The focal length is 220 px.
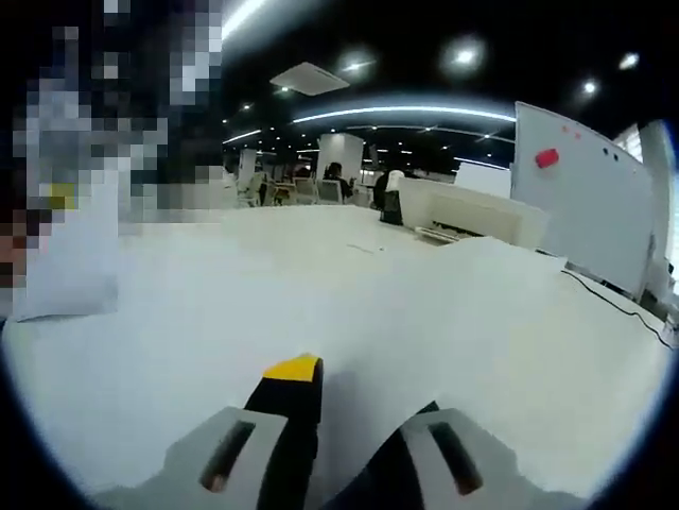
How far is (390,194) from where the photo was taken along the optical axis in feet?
2.166

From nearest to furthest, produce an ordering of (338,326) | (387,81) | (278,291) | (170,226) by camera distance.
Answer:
(338,326) → (278,291) → (170,226) → (387,81)

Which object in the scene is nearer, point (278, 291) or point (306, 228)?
point (278, 291)

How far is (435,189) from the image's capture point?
0.520 metres

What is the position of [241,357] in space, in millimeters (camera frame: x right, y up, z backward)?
(-60, -60, -116)

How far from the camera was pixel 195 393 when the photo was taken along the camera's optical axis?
0.267 ft

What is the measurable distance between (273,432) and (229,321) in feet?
0.380

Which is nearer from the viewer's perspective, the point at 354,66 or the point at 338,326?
the point at 338,326

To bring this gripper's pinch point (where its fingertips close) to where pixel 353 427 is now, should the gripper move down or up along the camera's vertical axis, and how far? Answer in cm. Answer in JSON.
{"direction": "down", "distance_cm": 2.4}

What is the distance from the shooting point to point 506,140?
3329 millimetres

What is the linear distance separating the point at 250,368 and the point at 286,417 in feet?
0.202

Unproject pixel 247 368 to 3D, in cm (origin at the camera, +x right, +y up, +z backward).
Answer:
(-5.4, -6.4, -11.0)

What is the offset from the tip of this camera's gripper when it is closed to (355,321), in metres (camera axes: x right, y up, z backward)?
(0.001, 0.005, -0.044)

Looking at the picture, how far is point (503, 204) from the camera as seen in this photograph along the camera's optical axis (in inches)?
16.27

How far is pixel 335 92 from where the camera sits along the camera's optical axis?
10.312ft

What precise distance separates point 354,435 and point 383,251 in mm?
315

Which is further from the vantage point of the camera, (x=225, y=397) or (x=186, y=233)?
(x=186, y=233)

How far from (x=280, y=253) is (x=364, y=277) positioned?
0.405 ft

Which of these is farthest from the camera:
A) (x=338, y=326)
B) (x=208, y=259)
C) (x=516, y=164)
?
(x=516, y=164)

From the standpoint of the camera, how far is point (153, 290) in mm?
157

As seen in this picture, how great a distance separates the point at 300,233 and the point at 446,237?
323 mm

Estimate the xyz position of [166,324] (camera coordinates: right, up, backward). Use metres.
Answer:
(-0.130, -0.050, -0.123)

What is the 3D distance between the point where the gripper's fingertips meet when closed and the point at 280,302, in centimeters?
8.7

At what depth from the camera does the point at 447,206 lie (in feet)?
1.752

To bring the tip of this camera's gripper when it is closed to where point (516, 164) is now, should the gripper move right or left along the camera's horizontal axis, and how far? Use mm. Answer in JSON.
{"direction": "right", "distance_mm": 658}

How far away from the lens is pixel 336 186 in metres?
2.822

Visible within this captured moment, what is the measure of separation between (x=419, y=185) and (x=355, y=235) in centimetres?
24.0
